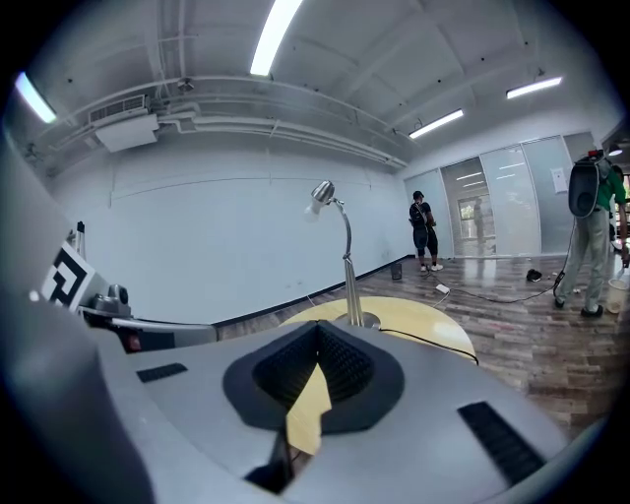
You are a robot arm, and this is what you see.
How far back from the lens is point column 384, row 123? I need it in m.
2.23 m.
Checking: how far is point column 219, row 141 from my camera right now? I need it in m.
1.93 m.
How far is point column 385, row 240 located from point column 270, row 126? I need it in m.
3.47 m.
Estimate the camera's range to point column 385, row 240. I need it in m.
3.61 m.
